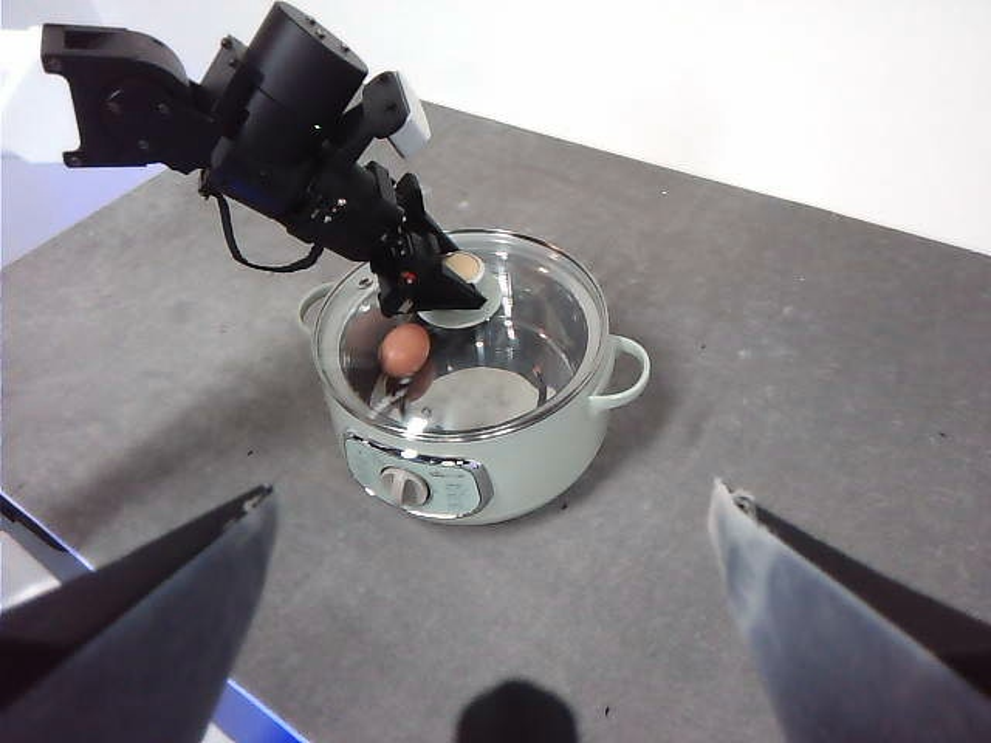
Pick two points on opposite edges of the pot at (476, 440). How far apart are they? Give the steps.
True size ≈ 22.8 cm
Edge pixels: (335, 429), (607, 329)
Size in pixels = √((607 - 335)² + (429 - 329)²) = 290 px
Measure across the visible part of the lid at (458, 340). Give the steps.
True size ≈ 23.1 cm
Edge pixels: (331, 387), (598, 289)
Size in pixels = √((598 - 331)² + (387 - 289)²) = 284 px
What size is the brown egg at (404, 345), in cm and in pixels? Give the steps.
True size ≈ 4.7 cm
Edge pixels: (404, 324), (404, 376)
Size in pixels = 376 - 324 = 52 px
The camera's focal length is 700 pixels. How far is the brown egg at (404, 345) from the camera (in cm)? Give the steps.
Distance from the camera = focal length · true size / size in pixels = 700 · 4.7 / 52 = 63.3 cm
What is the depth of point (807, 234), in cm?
81.5
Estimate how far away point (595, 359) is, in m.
0.537
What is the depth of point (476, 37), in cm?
96.5
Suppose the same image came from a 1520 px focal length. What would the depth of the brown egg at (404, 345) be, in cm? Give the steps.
Distance from the camera = focal length · true size / size in pixels = 1520 · 4.7 / 52 = 137.4 cm
